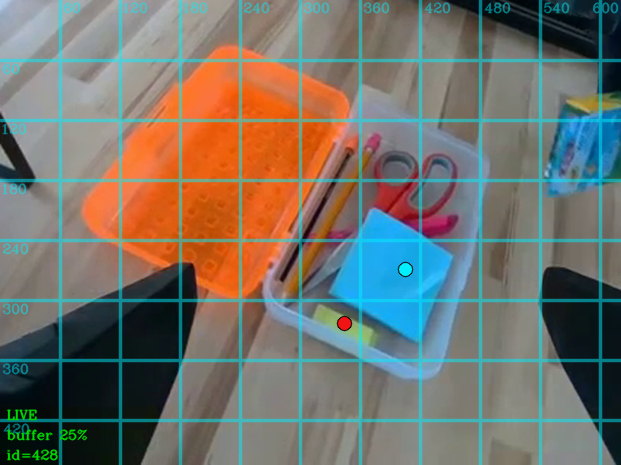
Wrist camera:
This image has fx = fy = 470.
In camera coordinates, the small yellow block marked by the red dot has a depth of fourteen inches.
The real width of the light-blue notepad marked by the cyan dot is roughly three inches.
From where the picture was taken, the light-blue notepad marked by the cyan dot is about fourteen inches away.
